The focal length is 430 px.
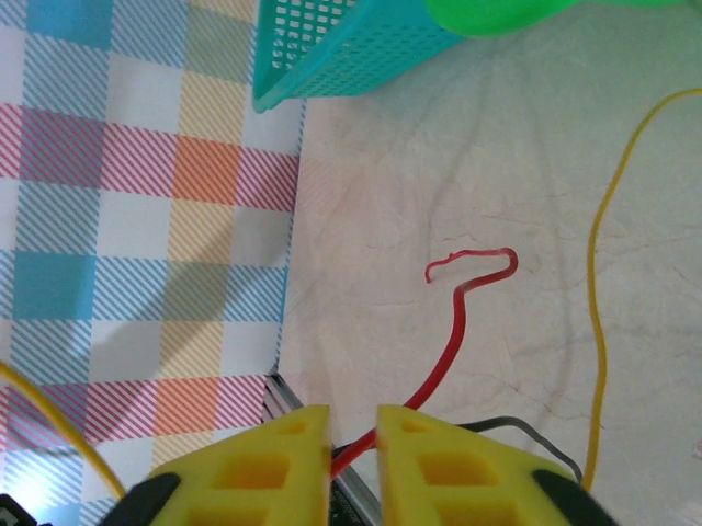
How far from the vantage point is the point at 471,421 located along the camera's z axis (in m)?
0.273

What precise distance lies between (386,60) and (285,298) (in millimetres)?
383

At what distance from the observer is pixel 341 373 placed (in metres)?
0.447

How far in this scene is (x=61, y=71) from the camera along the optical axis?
524mm

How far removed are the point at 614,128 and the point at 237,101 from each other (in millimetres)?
532

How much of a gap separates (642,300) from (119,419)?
2.107 ft

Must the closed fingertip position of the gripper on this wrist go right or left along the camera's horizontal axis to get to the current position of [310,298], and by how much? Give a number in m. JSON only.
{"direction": "left", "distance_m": 0.045}

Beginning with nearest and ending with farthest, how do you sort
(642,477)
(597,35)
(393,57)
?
(642,477)
(597,35)
(393,57)

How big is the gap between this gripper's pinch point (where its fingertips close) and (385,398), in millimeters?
288

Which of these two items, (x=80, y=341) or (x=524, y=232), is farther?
(x=80, y=341)

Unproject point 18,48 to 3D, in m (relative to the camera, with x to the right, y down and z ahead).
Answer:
(-0.386, -0.254, 0.503)

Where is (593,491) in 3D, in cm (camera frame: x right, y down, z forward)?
(11.6, 10.6, 19.9)

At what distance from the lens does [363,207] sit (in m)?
0.427

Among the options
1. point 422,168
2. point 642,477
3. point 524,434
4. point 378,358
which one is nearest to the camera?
point 642,477

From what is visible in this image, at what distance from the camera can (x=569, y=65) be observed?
22.5cm

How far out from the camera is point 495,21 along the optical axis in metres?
0.144

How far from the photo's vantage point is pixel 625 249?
0.634 feet

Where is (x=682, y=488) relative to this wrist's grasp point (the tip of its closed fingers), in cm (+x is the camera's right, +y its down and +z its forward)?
(13.1, 5.3, 7.5)

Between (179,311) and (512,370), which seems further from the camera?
(179,311)

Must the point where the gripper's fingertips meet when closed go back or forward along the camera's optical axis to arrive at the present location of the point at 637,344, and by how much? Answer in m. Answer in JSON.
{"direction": "forward", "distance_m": 0.093}

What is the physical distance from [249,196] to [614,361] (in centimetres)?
53.9

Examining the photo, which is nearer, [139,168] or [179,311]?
[139,168]

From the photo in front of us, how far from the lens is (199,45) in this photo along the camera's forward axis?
58.7 cm

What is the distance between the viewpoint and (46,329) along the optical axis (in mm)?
549

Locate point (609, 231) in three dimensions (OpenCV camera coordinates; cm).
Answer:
(12.3, -1.5, 20.0)

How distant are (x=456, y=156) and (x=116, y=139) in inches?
18.23

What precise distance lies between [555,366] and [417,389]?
126 millimetres
